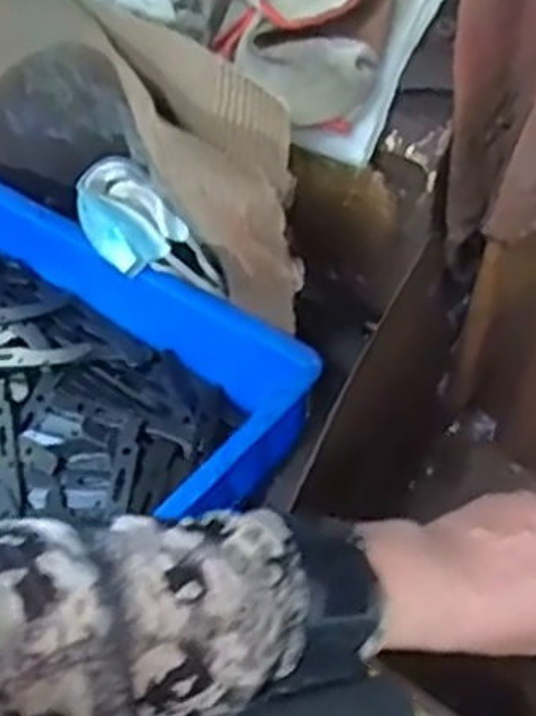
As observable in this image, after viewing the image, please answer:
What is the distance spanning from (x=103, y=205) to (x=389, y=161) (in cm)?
21.0

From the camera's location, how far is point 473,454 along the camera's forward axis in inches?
26.45

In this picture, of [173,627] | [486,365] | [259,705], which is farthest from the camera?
[486,365]

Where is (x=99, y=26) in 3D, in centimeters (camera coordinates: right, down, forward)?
(-9.2, -18.1, 51.6)

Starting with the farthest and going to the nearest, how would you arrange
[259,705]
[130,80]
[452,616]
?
[130,80]
[452,616]
[259,705]

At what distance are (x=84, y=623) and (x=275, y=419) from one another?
1.030 ft

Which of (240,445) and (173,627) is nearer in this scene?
(173,627)

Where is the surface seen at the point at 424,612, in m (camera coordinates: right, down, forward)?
(0.064, 0.104, 0.380)

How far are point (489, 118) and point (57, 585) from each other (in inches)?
14.28

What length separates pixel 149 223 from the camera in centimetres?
64.7

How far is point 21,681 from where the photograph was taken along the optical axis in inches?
10.69

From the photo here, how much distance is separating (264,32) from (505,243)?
0.18m

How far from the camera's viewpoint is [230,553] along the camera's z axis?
1.092ft

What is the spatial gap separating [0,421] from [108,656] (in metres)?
0.43

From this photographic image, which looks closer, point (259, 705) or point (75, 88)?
point (259, 705)

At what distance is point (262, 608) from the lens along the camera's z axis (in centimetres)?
33.1

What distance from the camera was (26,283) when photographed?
2.522 feet

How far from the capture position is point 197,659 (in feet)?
1.02

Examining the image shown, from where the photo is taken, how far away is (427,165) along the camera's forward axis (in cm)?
52.7

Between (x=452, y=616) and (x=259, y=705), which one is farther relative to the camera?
(x=452, y=616)

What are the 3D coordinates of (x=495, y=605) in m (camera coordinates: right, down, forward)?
(0.097, 0.106, 0.395)

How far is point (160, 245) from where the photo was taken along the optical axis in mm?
648

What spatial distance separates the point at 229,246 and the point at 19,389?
25.8cm
